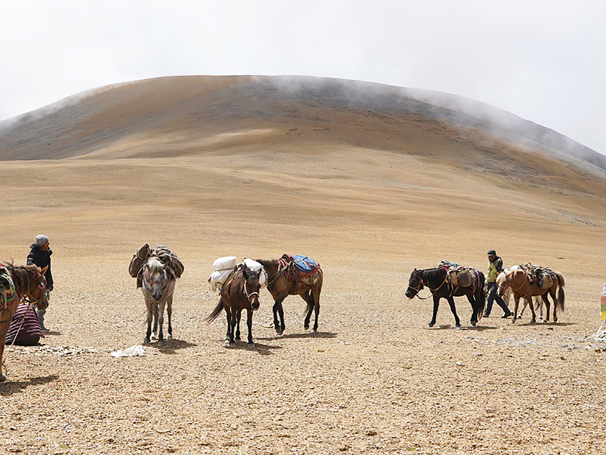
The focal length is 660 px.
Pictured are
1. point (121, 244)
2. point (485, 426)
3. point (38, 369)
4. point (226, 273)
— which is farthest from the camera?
point (121, 244)

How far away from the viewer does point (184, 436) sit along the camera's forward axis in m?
7.75

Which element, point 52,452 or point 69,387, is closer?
point 52,452

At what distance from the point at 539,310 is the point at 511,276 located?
3.31 meters

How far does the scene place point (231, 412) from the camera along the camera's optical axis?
8.84 m

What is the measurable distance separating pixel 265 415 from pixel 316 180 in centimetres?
6041

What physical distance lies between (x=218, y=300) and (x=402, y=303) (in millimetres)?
6464

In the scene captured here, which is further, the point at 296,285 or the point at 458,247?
the point at 458,247

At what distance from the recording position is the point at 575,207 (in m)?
79.2

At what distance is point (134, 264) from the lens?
15.1 metres

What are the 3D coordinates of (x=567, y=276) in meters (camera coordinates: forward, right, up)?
(35.34, 12.89, -2.39)

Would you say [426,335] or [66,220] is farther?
[66,220]

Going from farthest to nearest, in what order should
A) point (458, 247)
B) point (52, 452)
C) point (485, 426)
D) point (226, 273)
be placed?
point (458, 247) > point (226, 273) > point (485, 426) > point (52, 452)

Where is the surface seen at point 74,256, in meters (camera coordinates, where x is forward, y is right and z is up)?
(32.75, -11.65, -1.49)

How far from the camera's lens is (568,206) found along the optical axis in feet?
257

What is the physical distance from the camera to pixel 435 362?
12.7 meters

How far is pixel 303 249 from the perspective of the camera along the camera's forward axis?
127 ft

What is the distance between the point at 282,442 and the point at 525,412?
11.7ft

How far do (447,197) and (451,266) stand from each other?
46745 millimetres

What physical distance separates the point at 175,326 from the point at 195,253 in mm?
17492

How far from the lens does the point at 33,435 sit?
293 inches

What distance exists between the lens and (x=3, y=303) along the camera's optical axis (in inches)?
393

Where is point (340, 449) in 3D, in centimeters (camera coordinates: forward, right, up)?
(762, 40, -247)
